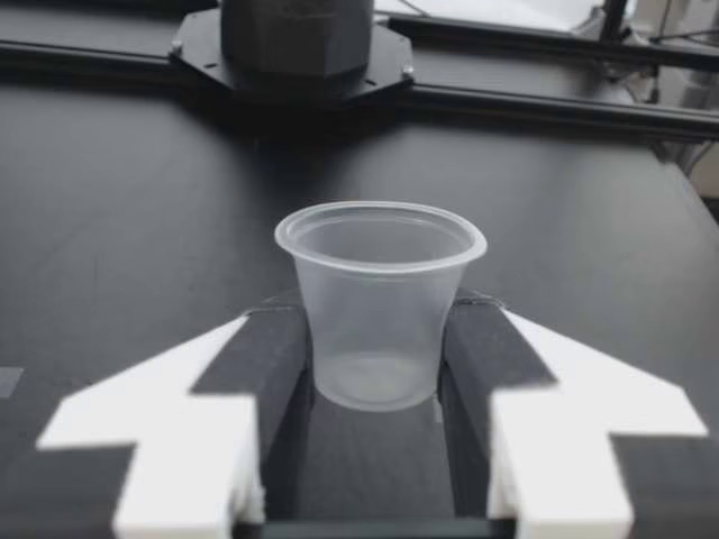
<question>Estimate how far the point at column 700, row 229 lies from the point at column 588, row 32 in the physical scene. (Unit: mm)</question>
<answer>Just about 325 millimeters.</answer>
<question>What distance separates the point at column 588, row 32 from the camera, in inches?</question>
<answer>The point at column 588, row 32 sits about 29 inches away.</answer>
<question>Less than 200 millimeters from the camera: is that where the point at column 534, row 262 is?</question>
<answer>no</answer>
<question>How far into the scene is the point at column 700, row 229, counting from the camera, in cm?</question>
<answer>It's roughly 49 centimeters from the lens.</answer>
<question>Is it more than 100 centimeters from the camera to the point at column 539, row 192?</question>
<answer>no</answer>
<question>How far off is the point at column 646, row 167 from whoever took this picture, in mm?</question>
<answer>555 millimeters, roughly.</answer>
